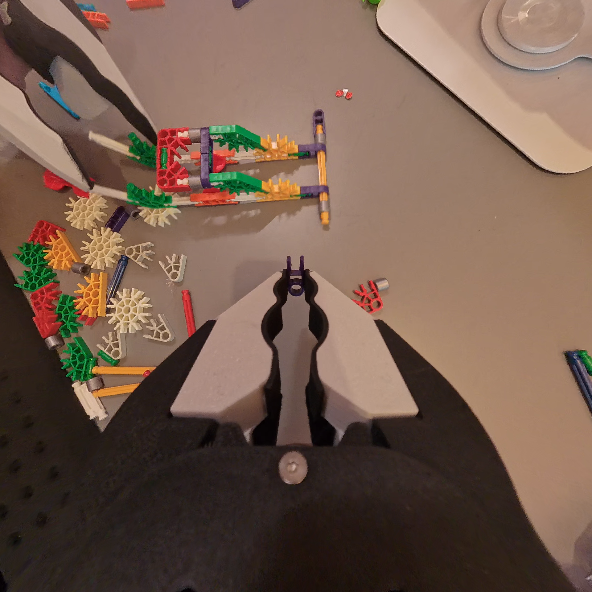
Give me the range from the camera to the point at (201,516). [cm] approximately 4.3 centimetres
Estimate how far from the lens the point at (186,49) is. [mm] approximately 242 millimetres
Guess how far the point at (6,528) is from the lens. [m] approximately 0.179 metres
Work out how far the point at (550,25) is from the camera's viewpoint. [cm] approximately 19.6 centimetres
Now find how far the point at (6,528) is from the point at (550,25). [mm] approximately 561 millimetres
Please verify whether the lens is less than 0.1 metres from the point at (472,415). yep
